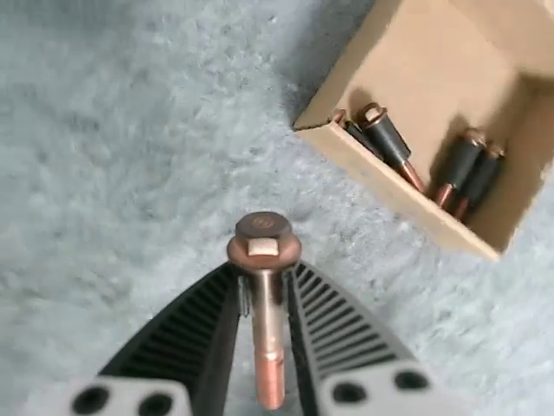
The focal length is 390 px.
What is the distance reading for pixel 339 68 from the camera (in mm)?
245

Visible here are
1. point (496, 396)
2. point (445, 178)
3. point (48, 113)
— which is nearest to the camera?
point (48, 113)

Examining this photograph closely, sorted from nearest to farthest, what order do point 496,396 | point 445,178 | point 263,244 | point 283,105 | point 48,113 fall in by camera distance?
point 263,244
point 48,113
point 283,105
point 445,178
point 496,396

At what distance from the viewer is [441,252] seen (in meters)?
0.290

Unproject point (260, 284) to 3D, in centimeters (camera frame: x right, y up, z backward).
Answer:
(-0.5, -2.2, -11.1)

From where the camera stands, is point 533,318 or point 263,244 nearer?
point 263,244

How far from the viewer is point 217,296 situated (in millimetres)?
107

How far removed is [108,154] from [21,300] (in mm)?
96

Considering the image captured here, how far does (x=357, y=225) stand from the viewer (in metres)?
0.270

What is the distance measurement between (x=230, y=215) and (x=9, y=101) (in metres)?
0.135

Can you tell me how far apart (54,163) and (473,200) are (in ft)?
0.887

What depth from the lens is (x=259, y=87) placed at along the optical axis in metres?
0.242

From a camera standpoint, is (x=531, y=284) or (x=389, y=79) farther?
(x=531, y=284)

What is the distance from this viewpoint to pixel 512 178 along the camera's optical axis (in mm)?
280

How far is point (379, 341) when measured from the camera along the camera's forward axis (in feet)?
0.278

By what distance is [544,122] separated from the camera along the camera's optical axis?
293 millimetres

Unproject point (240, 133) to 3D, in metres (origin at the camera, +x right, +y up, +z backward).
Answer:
(-0.023, 0.047, -0.242)

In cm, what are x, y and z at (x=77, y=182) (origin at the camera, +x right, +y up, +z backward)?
(-11.3, 1.5, -22.2)

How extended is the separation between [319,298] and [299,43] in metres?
0.192

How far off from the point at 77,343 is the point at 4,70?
0.157 meters

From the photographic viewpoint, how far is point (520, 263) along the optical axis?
1.016ft

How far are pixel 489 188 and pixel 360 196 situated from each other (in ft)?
0.319
